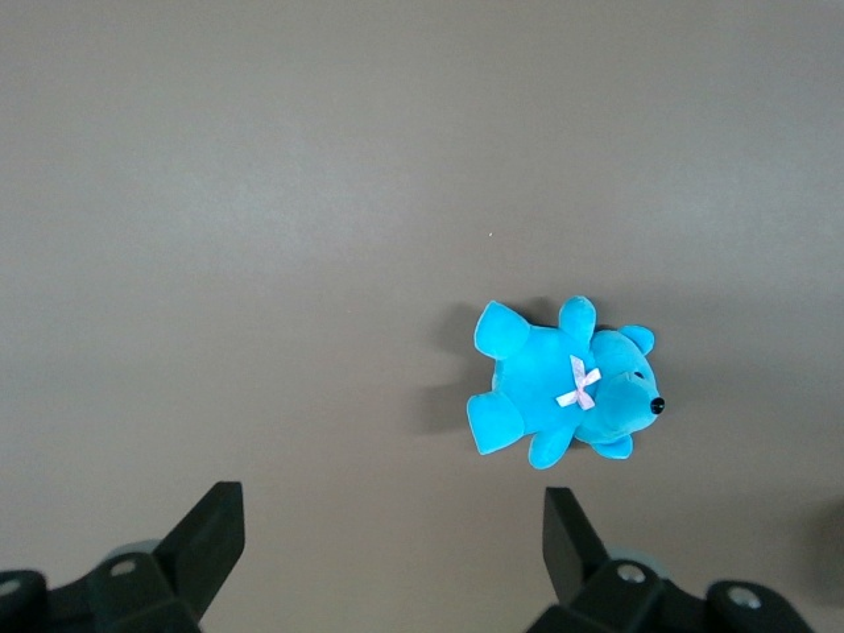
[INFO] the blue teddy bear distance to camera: 480 mm
